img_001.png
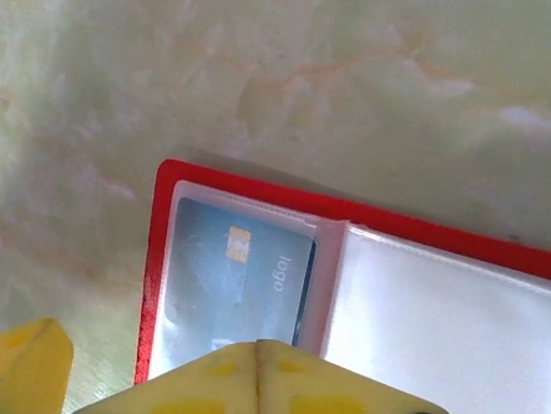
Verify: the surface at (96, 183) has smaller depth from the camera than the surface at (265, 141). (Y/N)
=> N
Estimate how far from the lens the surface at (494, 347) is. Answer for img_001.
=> 13.3 centimetres
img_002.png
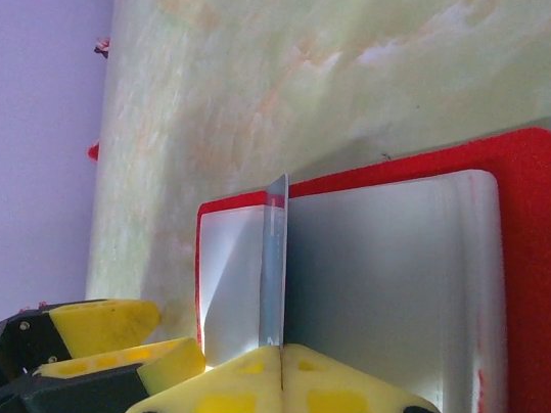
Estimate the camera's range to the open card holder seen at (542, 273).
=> 6.8 centimetres
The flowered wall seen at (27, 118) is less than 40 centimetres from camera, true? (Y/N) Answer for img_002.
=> N
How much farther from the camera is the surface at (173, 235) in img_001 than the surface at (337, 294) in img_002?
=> 7.3 centimetres
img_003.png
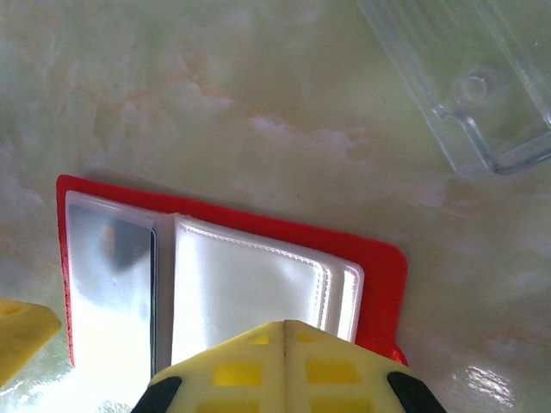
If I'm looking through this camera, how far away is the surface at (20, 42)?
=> 16.8 centimetres
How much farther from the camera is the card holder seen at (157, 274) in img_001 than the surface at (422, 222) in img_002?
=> 10.4 centimetres
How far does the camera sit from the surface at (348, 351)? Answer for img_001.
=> 15.0 centimetres
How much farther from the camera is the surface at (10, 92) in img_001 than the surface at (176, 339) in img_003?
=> 10.5 centimetres
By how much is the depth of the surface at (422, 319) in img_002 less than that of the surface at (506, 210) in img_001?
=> 4.7 centimetres
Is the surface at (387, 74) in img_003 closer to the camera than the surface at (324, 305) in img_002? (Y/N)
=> Y
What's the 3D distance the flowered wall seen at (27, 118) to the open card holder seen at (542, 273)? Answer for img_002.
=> 69.8 centimetres
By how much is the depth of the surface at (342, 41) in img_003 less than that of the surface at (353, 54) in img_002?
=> 2.6 centimetres
